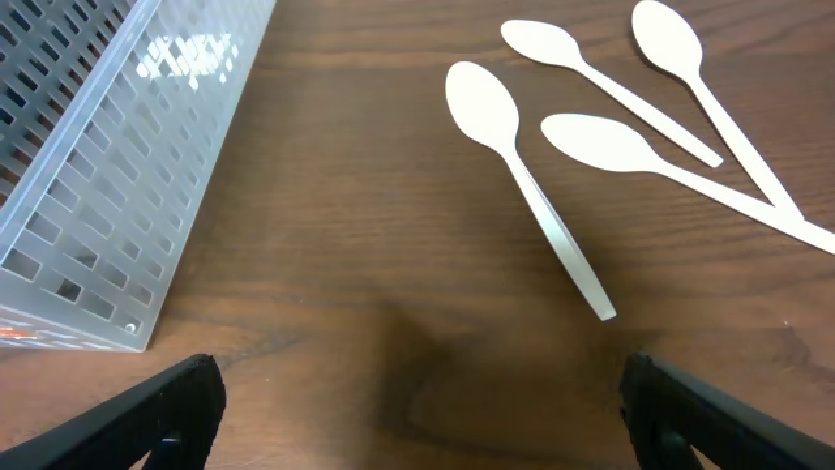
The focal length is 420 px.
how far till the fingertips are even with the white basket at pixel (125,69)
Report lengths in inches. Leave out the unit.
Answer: 4.6
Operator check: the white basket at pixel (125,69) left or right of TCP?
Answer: left
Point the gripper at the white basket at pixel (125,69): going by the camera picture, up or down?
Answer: up
